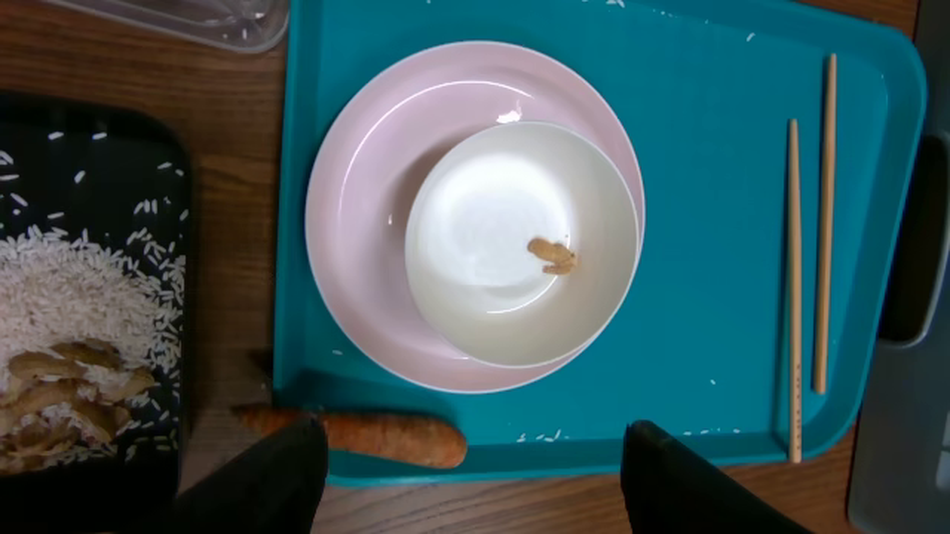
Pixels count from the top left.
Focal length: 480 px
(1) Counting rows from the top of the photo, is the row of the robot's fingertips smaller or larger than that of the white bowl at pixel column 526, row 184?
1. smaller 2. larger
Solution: 2. larger
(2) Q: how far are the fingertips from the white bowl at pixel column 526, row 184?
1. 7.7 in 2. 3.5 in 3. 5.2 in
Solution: 1. 7.7 in
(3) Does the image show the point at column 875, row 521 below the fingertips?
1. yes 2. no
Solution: 1. yes
